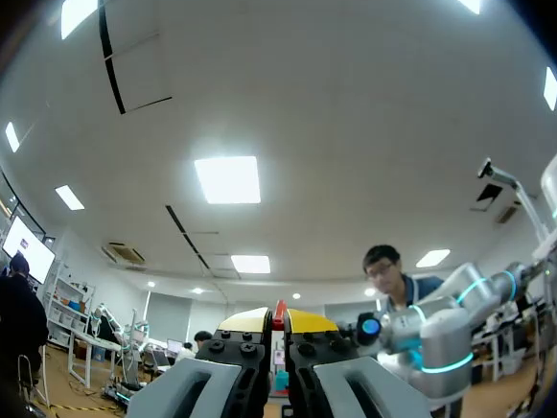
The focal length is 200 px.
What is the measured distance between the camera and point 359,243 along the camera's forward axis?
2834mm

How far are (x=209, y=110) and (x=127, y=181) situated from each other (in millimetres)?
1398

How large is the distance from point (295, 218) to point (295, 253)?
2.821ft

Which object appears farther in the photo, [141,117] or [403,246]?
[403,246]

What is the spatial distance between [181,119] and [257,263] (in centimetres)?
245.8

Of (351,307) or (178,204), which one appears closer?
(178,204)

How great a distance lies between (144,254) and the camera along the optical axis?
3201mm

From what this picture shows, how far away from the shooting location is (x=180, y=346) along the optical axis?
13.003 feet

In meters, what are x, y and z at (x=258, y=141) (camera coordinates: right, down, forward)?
(-0.169, -0.570, 1.639)

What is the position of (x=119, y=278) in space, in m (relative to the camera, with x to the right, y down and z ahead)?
(-4.285, 1.768, 3.965)

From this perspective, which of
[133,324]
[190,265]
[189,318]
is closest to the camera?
[133,324]

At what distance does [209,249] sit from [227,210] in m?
1.028

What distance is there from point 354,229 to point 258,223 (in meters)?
1.257

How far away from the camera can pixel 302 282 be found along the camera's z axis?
146.44 inches

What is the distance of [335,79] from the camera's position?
1194 mm

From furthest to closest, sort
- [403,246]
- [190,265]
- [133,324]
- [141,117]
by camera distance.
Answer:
[190,265]
[403,246]
[133,324]
[141,117]

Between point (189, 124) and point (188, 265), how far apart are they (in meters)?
2.782

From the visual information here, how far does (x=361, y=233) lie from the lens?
2.627 m

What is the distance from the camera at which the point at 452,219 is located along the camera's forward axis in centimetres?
233.2

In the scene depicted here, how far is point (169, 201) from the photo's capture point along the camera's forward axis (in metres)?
2.172

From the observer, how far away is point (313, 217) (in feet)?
7.796

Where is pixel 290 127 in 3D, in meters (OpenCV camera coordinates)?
(0.090, -0.651, 1.537)

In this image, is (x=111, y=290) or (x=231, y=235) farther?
(x=111, y=290)
